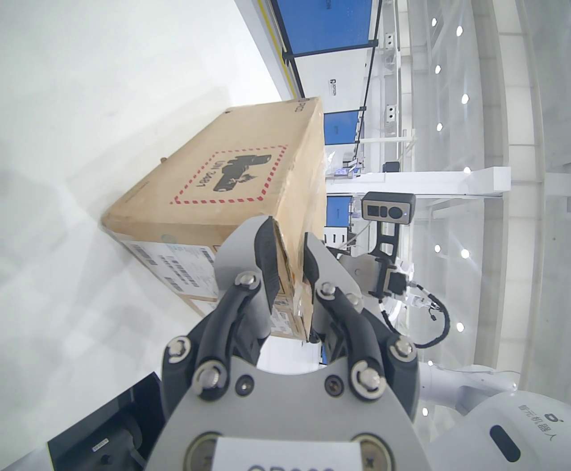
what depth is the spot at pixel (508, 119) at
Options: 12.7ft | 27.8ft
12.7ft
How much distance separates the camera from the spot at pixel (498, 50)?
Options: 12.2ft | 3.2ft | 23.6ft | 6.3ft
12.2ft
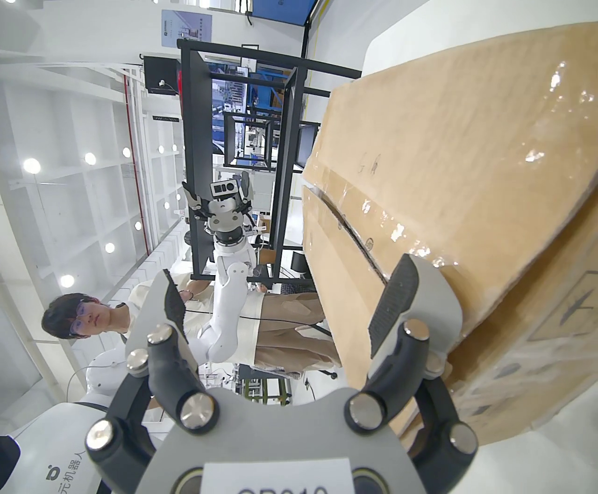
what depth is the spot at pixel (140, 295) at
Options: 1.6ft | 3.3ft
3.3ft
How much distance separates the camera from the spot at pixel (146, 446)?
Options: 0.2ft | 0.1ft
0.2ft
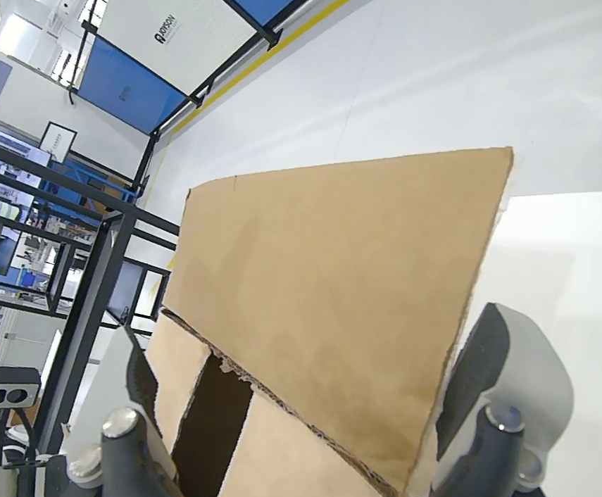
what depth is the spot at pixel (367, 295) at
Options: 0.2ft | 2.0ft | 0.9ft | 0.4ft
0.4ft
How much distance separates the camera from the spot at pixel (38, 12)?
Options: 40.6ft | 7.1ft | 22.7ft | 12.7ft
12.7ft
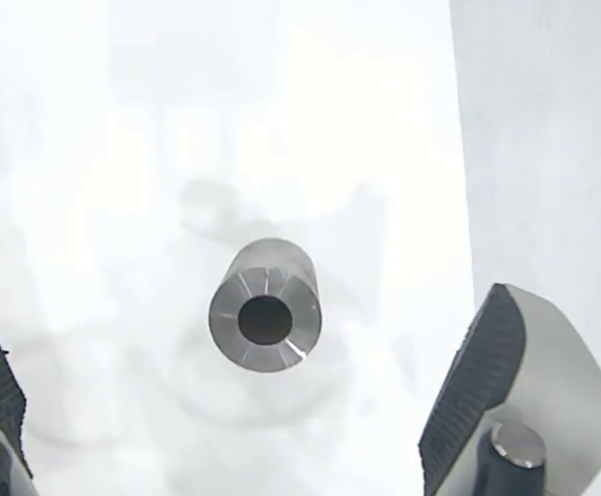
what depth is the spot at pixel (412, 279) at
Options: 1.2ft | 2.0ft | 0.7ft | 3.5ft
0.7ft
How much distance separates the camera from the spot at pixel (333, 428)?
Options: 1.1ft | 0.5ft | 0.7ft | 1.7ft
0.7ft
